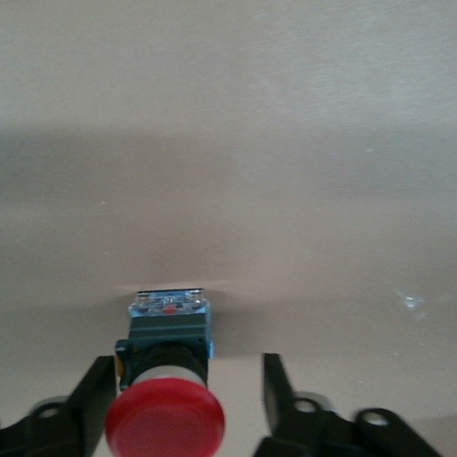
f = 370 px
The red button at x=164, y=404 appears at a camera distance of 11.1 cm.
To line the gripper up with the red button at x=164, y=404, it needs to move 0.4 cm left.
